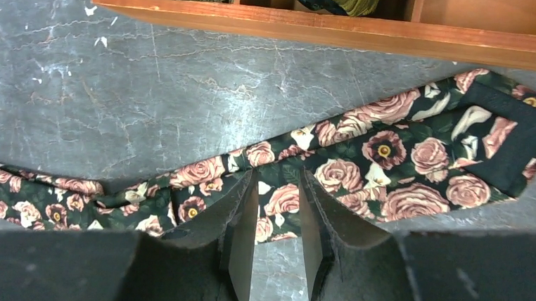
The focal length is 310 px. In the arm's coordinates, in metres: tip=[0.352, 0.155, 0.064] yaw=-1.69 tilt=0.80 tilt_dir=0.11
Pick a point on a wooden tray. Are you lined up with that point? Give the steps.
Wooden tray: pixel (487, 18)
Where the gripper would land if lowered vertically: (296, 159)
Gap right in the picture ≈ 0.105 m
Gap up in the picture ≈ 0.082 m
Picture right, in the arm's axes = (cos(yaw), sin(yaw)) = (cos(-1.69), sin(-1.69)) = (-0.119, -0.993)
Picture up, in the arm's axes = (-sin(yaw), cos(yaw)) = (0.993, -0.119)
Move = gap right * picture right + gap up * picture up = 0.105 * (-0.119, -0.993) + 0.082 * (0.993, -0.119) = (0.069, -0.114) m
Goal = tip + move = (0.352, 0.155) + (0.069, -0.114) = (0.421, 0.041) m
Length of the move = sqrt(0.069^2 + (-0.114)^2) = 0.133 m
Lined up (within 0.02 m)? 0.133 >= 0.02, so no
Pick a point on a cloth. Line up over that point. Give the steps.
Cloth: pixel (441, 150)
Where the gripper would land if lowered vertically: (296, 159)
Gap right in the picture ≈ 0.084 m
Gap up in the picture ≈ 0.010 m
Picture right, in the arm's axes = (cos(yaw), sin(yaw)) = (cos(-1.69), sin(-1.69)) = (-0.119, -0.993)
Picture up, in the arm's axes = (-sin(yaw), cos(yaw)) = (0.993, -0.119)
Move = gap right * picture right + gap up * picture up = 0.084 * (-0.119, -0.993) + 0.010 * (0.993, -0.119) = (0.000, -0.085) m
Goal = tip + move = (0.352, 0.155) + (0.000, -0.085) = (0.352, 0.070) m
Length of the move = sqrt(0.000^2 + (-0.085)^2) = 0.085 m
Lined up before the move (within 0.02 m)? 0.085 >= 0.02, so no
